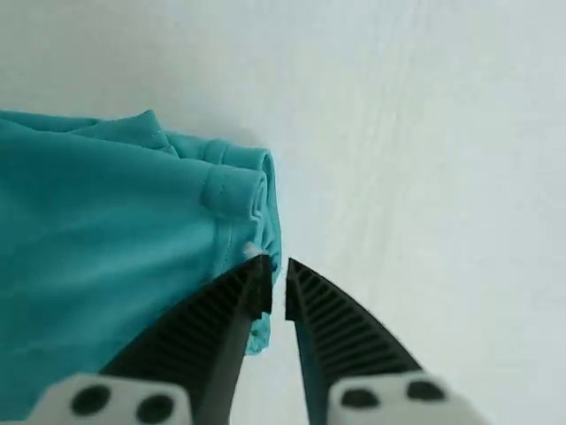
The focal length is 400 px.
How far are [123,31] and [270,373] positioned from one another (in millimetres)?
174

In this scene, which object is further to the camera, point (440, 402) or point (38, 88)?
point (38, 88)

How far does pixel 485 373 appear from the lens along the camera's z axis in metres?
0.217

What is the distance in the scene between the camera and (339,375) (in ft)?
0.271

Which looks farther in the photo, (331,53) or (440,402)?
(331,53)

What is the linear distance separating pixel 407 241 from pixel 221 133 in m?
0.103

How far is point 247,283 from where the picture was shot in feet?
0.384

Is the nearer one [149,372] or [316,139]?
[149,372]

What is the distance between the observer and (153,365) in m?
0.084

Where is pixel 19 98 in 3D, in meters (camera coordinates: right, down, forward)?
(-0.117, -0.049, 0.171)

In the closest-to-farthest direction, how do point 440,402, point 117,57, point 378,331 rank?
1. point 440,402
2. point 378,331
3. point 117,57

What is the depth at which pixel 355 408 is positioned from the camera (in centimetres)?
7.1

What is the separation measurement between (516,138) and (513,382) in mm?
134

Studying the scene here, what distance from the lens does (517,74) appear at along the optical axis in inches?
6.98

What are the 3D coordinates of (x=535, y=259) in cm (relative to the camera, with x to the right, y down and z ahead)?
(12.2, 2.4, 20.1)

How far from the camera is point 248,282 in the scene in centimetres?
11.8

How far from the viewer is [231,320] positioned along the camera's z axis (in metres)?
0.100

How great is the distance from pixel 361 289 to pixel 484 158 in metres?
0.086

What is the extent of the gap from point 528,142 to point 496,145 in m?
0.015

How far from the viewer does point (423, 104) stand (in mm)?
180

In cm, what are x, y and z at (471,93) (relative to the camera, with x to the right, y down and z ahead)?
(8.0, -5.3, 17.9)

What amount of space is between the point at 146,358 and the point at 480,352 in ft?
0.619

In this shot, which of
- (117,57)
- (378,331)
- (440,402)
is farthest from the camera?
(117,57)
